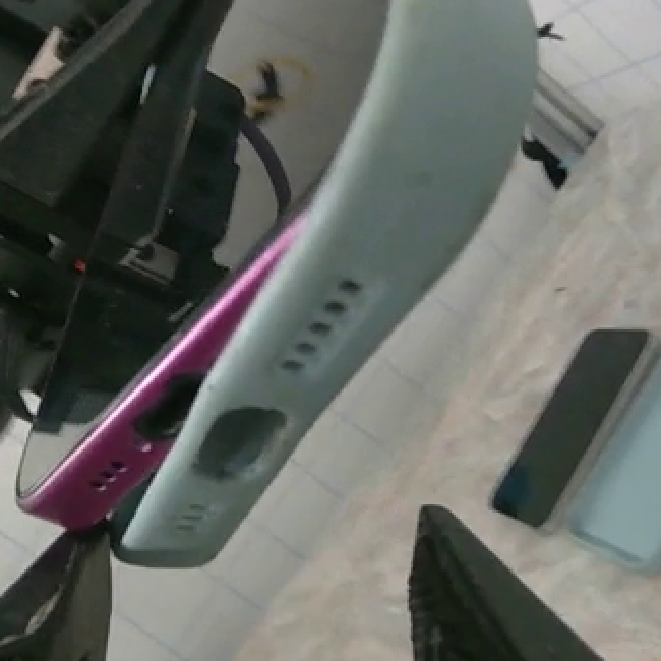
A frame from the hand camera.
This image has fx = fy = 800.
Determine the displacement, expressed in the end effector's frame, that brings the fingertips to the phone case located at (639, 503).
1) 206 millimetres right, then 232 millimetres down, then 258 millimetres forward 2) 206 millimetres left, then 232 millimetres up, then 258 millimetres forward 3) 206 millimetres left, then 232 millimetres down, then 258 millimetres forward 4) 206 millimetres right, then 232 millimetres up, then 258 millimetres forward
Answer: 1) 206 millimetres right, then 232 millimetres down, then 258 millimetres forward
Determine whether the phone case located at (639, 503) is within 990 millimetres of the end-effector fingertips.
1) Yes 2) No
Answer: 1) Yes
